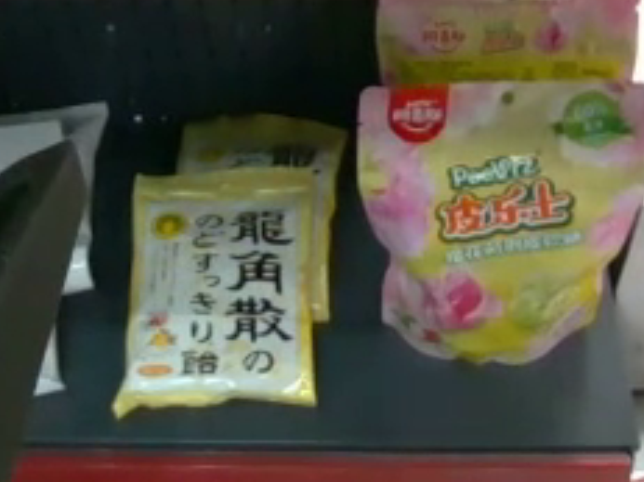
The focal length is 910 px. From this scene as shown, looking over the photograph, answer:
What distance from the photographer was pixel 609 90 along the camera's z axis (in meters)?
0.54

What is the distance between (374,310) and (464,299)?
9.4cm

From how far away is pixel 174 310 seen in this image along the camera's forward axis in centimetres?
63.9

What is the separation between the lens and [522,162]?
0.54m

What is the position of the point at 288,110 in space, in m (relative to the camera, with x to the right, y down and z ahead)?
(-0.025, -0.104, 0.729)

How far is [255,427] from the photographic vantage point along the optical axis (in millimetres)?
611

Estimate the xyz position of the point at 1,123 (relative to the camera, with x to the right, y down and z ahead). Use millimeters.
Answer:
(-240, -89, 700)

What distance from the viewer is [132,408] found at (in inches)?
24.33

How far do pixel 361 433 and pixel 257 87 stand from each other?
0.910ft

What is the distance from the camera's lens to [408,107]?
53.8cm

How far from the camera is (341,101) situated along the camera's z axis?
0.72 m

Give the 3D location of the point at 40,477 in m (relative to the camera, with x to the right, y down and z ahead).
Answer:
(-0.183, 0.154, 0.615)

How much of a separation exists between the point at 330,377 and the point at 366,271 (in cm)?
9.3

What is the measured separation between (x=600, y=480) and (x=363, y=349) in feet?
0.60

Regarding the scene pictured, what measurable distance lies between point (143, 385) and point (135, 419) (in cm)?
2.3

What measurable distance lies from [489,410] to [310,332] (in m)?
0.14

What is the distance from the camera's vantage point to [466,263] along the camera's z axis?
579 mm

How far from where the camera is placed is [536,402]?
0.63m
